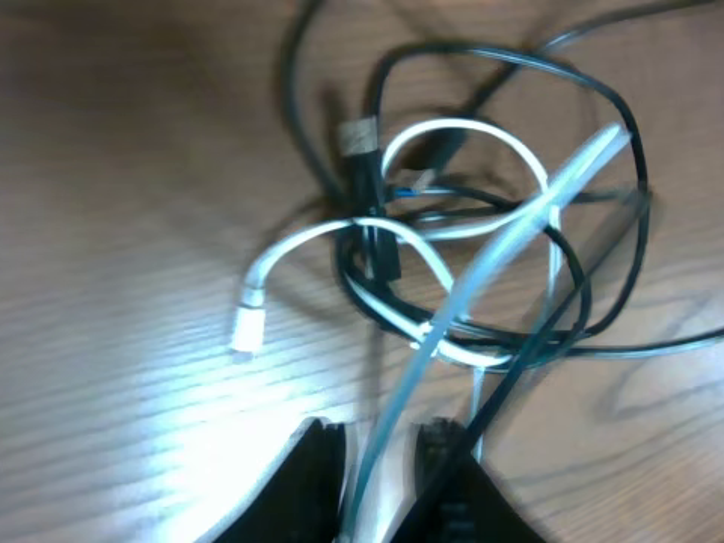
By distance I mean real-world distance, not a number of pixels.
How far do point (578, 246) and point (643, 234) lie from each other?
49mm

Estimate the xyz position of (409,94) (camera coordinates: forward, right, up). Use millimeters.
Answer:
(216, 21, 78)

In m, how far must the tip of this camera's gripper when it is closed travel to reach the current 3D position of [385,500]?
0.16

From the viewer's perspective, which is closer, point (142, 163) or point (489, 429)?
point (142, 163)

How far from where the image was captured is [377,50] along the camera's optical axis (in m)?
0.21

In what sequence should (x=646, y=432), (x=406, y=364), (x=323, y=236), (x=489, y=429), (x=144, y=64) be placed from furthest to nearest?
(x=646, y=432) → (x=489, y=429) → (x=406, y=364) → (x=323, y=236) → (x=144, y=64)

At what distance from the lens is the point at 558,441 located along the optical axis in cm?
27.2

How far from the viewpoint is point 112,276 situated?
184 millimetres

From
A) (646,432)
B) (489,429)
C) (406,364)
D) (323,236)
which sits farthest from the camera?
(646,432)

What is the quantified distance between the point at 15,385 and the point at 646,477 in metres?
0.34

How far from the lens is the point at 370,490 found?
23.4 cm

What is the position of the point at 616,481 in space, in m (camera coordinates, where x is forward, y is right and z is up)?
(0.292, 0.156, -0.129)

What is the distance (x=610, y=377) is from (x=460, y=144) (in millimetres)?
165

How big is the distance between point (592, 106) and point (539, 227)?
0.07 metres

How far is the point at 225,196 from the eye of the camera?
19.5 centimetres

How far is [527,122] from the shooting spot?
239 mm

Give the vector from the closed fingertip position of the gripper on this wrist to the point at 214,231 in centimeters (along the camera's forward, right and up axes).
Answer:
(10.0, -6.0, 5.0)

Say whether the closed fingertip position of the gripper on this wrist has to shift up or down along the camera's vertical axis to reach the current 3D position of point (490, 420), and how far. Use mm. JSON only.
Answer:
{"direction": "down", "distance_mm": 44}

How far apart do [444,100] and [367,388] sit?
137 millimetres

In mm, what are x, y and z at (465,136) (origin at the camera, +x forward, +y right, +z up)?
(228, 48, 63)

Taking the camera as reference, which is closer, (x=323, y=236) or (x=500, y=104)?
(x=323, y=236)

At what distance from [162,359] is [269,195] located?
0.08 m

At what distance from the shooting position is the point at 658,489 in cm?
30.7

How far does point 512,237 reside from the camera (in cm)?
24.3

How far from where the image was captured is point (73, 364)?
0.18 m

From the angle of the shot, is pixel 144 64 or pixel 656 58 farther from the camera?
pixel 656 58

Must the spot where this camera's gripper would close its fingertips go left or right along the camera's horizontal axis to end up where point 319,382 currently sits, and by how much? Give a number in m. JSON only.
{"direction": "left", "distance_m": 0.022}
